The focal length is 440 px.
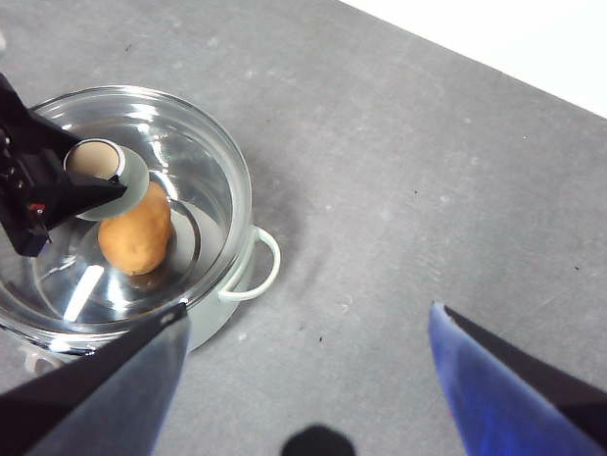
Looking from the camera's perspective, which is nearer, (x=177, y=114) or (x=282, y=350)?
(x=177, y=114)

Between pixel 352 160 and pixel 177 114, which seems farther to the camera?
pixel 352 160

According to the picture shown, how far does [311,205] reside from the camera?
0.561m

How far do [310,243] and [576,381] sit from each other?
1.485ft

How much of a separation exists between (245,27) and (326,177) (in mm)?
291

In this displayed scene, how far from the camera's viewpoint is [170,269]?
47.2 centimetres

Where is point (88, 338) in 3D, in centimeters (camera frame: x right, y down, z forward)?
(-15.8, 8.1, 32.9)

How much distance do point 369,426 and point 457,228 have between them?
0.266m

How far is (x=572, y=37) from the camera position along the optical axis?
61.8 cm

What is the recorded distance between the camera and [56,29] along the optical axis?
2.110 ft

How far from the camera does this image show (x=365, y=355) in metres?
0.483

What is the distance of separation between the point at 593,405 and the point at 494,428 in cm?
2.9

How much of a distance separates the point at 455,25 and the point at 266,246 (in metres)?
0.466

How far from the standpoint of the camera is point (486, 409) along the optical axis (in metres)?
0.098

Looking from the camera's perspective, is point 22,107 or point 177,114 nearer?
point 22,107

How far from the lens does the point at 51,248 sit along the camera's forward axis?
448 millimetres

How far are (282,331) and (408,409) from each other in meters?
0.155

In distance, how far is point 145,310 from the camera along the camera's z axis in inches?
17.79

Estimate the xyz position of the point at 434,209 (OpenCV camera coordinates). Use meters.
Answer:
(0.172, -0.024, 0.577)

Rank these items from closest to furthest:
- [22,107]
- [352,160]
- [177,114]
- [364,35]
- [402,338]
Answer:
[22,107] → [177,114] → [402,338] → [352,160] → [364,35]

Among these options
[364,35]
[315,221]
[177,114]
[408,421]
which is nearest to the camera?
[177,114]

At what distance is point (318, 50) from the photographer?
683mm

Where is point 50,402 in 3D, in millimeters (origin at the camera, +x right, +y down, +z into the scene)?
(-41, 28, 72)
